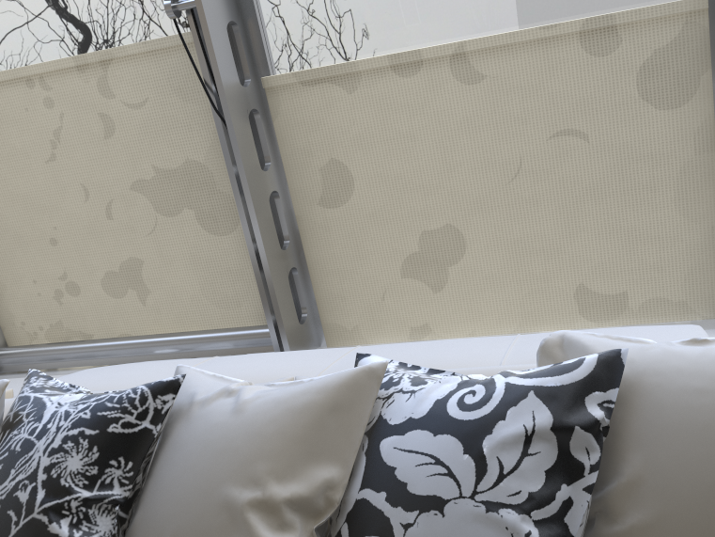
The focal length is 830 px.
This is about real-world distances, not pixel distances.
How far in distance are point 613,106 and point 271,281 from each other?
127cm

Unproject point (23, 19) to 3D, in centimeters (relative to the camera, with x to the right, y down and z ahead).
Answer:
(-124, -93, 311)

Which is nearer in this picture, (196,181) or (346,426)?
(346,426)

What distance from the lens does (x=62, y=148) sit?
3.19 meters

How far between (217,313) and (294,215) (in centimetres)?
53

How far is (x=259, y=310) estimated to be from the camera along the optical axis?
3.24m

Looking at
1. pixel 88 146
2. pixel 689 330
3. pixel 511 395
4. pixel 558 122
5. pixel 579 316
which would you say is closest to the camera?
pixel 511 395

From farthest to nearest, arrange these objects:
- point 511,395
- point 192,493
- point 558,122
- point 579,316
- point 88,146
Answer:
point 88,146
point 579,316
point 558,122
point 192,493
point 511,395

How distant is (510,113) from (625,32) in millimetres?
419

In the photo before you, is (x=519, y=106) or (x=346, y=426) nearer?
(x=346, y=426)

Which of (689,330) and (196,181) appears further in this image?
(196,181)

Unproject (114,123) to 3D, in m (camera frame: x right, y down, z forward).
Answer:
(-0.90, -0.54, 3.10)

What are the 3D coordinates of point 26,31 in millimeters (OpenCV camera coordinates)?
(-1236, -885, 3125)

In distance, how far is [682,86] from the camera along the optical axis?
100 inches

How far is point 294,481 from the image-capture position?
4.88 feet

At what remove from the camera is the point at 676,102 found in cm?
257

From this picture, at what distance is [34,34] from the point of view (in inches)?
123

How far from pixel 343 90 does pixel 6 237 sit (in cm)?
159

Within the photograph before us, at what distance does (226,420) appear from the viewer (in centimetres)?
159

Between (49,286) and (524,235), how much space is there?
6.42ft

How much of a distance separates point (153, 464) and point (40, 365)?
6.77 feet

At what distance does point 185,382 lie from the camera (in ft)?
5.95

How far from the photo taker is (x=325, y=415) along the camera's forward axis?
5.06ft
